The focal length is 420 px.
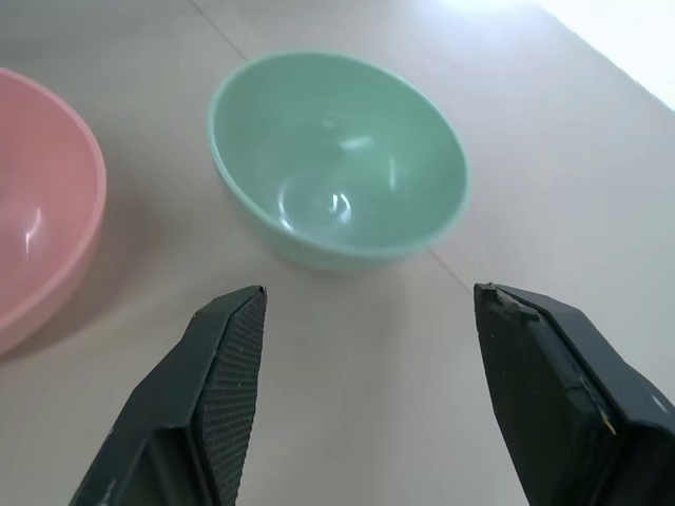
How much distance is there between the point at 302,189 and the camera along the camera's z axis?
0.814 feet

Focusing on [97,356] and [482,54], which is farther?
[482,54]

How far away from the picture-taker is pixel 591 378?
0.201ft

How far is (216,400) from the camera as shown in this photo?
6.5 cm

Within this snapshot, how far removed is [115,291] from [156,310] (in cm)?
2.1

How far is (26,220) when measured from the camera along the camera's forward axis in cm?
19.7

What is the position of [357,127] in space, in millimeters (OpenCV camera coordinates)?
(16, -77, 252)

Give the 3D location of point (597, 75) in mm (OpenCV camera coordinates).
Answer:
(327, -219, 504)

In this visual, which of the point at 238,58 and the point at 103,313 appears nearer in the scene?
the point at 103,313

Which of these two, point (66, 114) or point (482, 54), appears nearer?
point (66, 114)

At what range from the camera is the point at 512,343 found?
3.11 inches

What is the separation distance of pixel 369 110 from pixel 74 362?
0.201 m

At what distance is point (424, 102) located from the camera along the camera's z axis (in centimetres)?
23.5

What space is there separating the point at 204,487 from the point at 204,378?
1.6cm

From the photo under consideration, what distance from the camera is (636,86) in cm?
52.1

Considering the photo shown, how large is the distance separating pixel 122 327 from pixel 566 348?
0.185 m

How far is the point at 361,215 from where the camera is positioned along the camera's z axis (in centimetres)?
25.3

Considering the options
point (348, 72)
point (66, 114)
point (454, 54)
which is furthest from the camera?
point (454, 54)

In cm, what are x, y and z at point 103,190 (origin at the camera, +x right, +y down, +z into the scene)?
(-8.7, -2.4, 15.8)

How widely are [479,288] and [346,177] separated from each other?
16.8cm

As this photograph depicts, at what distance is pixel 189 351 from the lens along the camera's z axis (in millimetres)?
68

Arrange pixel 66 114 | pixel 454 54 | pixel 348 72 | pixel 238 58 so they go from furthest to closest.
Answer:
pixel 454 54 → pixel 238 58 → pixel 348 72 → pixel 66 114

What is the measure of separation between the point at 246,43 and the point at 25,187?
207 mm
